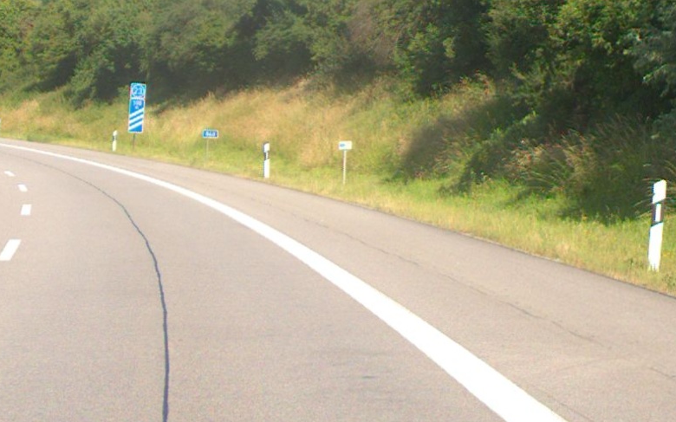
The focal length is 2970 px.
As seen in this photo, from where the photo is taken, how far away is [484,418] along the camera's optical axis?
15652 millimetres

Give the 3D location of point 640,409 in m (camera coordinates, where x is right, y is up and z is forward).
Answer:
(1.63, -1.06, 16.13)

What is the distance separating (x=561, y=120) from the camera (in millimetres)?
66029

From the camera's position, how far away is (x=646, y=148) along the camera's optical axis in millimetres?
52023

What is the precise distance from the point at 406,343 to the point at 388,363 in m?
1.74

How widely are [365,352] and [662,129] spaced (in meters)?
36.5

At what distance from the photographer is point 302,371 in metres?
18.5

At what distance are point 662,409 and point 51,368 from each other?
4.44 m

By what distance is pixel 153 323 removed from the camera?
22.9m

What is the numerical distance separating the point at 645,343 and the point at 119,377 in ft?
14.7

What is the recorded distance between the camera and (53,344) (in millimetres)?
20705

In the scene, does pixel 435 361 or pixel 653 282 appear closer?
pixel 435 361

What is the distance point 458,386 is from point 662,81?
1542 inches

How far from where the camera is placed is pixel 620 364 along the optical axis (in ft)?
62.0

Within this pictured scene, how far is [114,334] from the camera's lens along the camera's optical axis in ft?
71.5

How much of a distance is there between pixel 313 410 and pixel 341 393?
103 cm

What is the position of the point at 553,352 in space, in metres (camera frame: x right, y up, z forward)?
(1.43, -0.93, 19.83)

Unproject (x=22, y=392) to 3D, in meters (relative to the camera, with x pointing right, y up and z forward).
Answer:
(-1.82, -1.04, 17.13)

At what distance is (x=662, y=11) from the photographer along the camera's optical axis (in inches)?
2062
